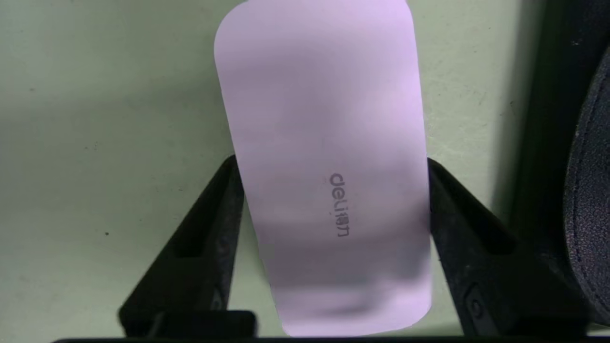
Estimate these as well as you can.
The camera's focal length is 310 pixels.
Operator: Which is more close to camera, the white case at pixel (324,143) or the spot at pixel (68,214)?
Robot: the white case at pixel (324,143)
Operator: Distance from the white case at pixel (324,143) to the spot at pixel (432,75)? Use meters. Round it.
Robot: around 0.06 meters
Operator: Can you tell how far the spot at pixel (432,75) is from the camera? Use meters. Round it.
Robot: around 0.12 meters
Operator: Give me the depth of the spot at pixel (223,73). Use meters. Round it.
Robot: around 0.09 meters
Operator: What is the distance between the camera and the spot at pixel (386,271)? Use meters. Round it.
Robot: around 0.11 meters
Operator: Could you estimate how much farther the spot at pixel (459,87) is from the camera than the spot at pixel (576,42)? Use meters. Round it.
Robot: around 0.02 meters
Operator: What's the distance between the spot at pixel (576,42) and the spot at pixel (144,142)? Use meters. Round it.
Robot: around 0.16 meters
